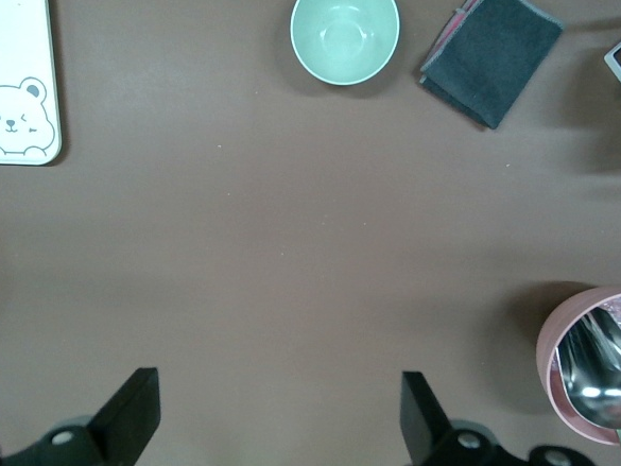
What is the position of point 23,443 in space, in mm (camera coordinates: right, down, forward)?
(-451, 330, 642)

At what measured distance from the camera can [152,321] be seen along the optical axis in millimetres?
587

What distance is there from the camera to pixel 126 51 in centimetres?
51.2

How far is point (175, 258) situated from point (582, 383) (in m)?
0.543

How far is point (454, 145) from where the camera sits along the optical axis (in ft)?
1.689

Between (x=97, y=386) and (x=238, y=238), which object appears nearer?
(x=238, y=238)

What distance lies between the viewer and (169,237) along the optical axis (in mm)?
560

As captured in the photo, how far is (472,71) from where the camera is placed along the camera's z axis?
18.67 inches

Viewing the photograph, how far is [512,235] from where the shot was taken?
53.4 cm

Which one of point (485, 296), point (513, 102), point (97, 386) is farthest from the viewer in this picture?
point (97, 386)

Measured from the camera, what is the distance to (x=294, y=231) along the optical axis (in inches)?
21.59

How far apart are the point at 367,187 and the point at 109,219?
35.2 centimetres

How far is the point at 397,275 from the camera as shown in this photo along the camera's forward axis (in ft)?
1.817

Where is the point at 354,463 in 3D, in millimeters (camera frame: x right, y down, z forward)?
(66, 348, 617)

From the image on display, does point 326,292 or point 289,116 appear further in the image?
point 326,292

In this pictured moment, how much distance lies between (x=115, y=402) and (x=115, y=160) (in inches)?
19.14

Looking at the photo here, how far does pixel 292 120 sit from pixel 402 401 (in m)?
0.429
